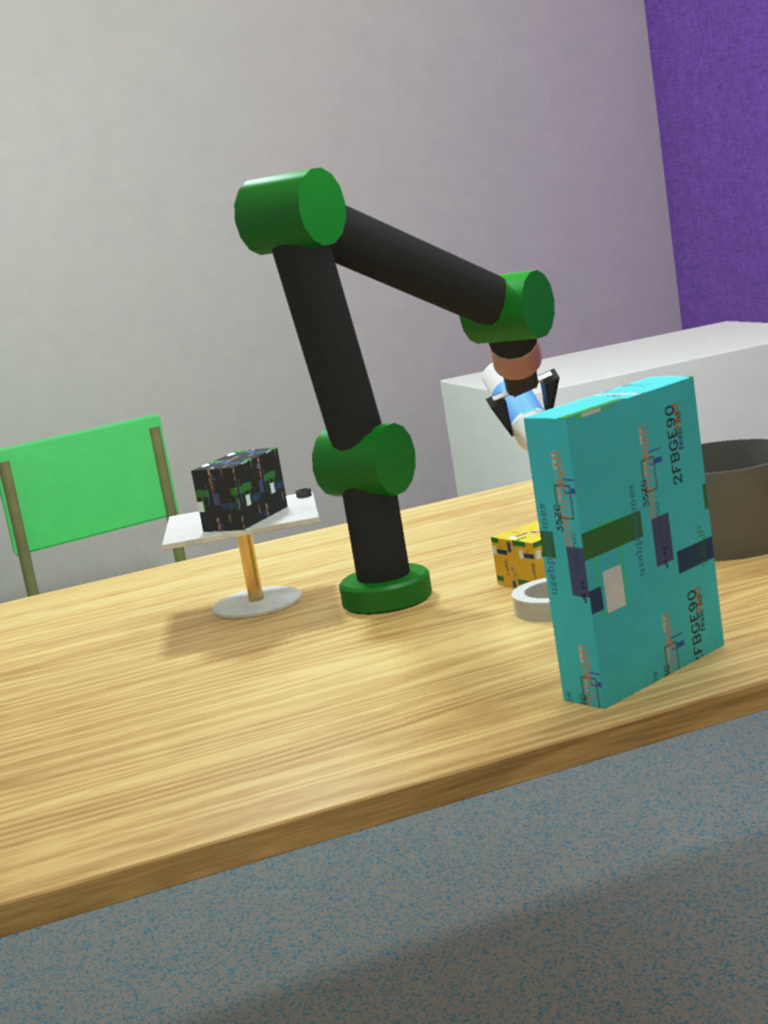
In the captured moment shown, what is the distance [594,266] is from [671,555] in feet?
12.290

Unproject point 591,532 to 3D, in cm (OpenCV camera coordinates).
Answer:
(19.5, 1.9, 130.9)

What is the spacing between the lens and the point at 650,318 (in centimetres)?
513.5

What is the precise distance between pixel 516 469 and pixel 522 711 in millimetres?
1821

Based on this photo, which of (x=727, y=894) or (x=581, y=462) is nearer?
(x=581, y=462)

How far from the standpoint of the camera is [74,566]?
421.0 cm

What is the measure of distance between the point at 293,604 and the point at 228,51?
9.353 feet

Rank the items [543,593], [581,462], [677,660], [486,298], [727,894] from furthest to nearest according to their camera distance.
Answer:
[727,894]
[486,298]
[543,593]
[677,660]
[581,462]

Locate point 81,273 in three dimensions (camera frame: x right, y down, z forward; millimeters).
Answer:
(-896, -707, 4119)

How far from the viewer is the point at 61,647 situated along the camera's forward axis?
1866 mm

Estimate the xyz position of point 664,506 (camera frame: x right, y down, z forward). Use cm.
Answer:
(27.8, -0.5, 137.8)

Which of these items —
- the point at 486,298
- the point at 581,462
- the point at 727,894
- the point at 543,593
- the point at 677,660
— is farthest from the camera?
the point at 727,894

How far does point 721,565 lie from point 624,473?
0.458 meters

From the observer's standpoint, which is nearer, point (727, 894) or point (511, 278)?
point (511, 278)

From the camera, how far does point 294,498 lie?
1.950 meters

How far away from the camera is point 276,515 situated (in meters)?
1.856

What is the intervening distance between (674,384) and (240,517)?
646 mm

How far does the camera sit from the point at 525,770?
1274 millimetres

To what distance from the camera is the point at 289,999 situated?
233.2cm

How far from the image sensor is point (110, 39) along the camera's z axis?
408.2cm

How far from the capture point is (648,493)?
1.361 meters

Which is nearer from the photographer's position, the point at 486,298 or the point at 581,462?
the point at 581,462

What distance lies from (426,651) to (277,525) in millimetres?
313
